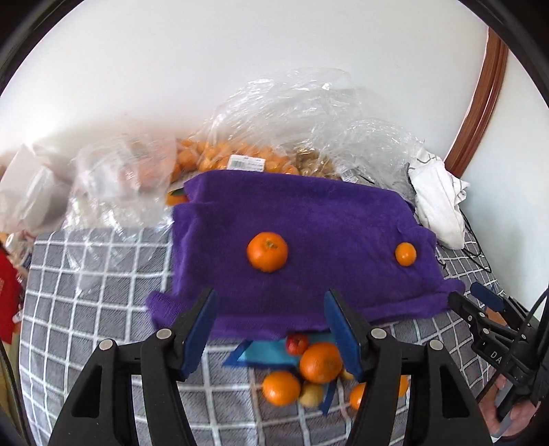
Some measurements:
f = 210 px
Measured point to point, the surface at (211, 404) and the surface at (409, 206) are 0.428 meters apart.
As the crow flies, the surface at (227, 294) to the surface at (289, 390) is 0.110 meters.
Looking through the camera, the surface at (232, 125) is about 0.311 meters away.
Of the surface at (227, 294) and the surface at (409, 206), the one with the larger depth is the surface at (409, 206).
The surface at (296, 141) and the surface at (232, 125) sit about 0.119 meters from each other.
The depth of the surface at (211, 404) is 0.139 meters.
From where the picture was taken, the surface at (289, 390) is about 0.142 meters away.
